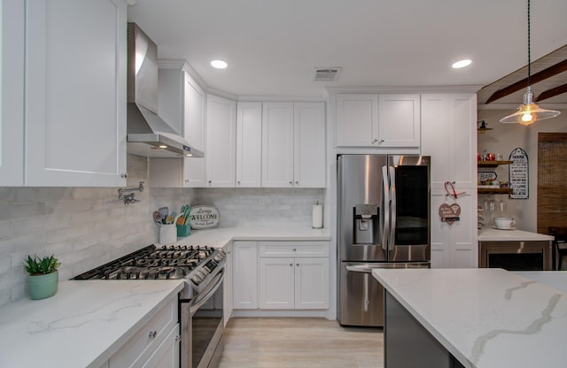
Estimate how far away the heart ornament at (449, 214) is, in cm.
276.8
